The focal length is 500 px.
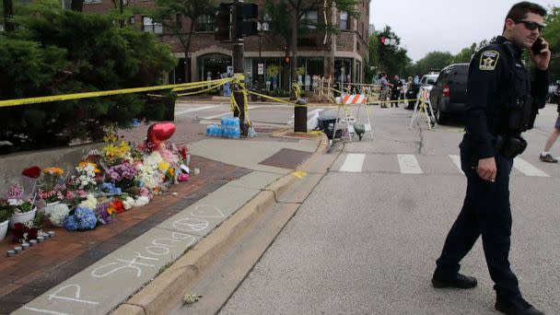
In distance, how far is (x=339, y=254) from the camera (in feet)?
15.8

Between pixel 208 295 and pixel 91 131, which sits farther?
pixel 91 131

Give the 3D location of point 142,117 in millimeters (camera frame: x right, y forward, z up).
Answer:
(-1955, 7121, 569)

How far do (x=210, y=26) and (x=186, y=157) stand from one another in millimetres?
35300

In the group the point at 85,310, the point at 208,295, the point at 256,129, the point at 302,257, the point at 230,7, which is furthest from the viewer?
the point at 256,129

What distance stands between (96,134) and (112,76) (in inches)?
34.3

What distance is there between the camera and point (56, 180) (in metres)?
5.46

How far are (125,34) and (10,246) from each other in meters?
3.07

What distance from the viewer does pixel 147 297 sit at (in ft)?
11.6

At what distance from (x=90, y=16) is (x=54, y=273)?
3.23 m

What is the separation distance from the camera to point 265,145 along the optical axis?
35.4 ft

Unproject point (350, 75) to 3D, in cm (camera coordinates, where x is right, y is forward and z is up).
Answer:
(585, 4166, 684)

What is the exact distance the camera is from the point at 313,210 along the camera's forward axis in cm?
644

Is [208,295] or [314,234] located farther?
[314,234]

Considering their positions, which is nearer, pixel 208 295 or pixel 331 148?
pixel 208 295

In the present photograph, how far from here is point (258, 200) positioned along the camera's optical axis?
636cm

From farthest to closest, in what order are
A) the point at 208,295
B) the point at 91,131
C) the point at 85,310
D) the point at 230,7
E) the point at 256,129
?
the point at 256,129 > the point at 230,7 > the point at 91,131 > the point at 208,295 > the point at 85,310

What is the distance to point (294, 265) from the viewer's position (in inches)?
180

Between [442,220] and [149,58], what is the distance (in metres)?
4.27

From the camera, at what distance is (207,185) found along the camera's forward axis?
276 inches

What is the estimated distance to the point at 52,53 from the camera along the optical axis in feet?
17.5

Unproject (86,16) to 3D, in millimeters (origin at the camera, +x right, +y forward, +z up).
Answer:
(-2231, 5773, 1627)

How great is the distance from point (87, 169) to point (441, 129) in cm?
1195
